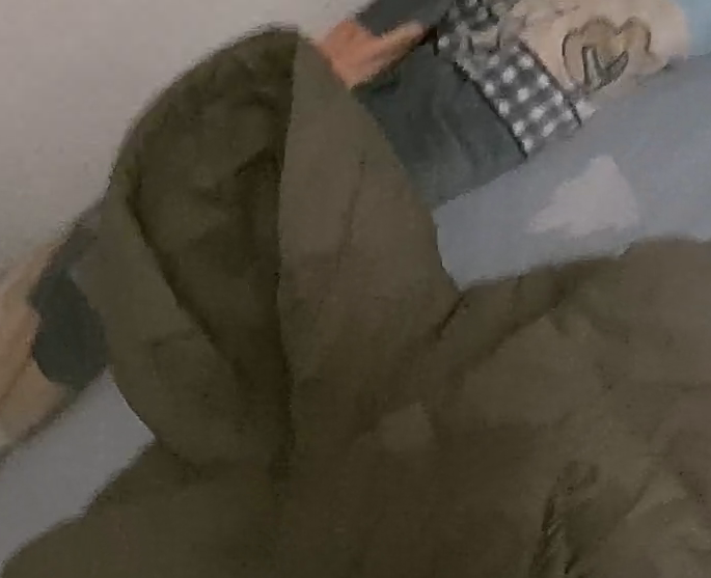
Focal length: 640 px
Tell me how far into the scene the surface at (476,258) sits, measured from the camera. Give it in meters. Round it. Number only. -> 0.47
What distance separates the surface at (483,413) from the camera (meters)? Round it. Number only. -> 0.27
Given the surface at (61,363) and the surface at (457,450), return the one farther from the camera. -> surface at (61,363)
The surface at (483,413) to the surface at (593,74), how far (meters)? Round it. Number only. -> 0.37
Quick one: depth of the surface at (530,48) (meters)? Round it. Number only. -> 0.51
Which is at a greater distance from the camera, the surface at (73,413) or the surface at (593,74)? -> surface at (73,413)
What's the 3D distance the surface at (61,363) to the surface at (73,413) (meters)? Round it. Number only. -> 0.06
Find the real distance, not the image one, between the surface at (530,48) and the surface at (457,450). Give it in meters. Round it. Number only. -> 0.40
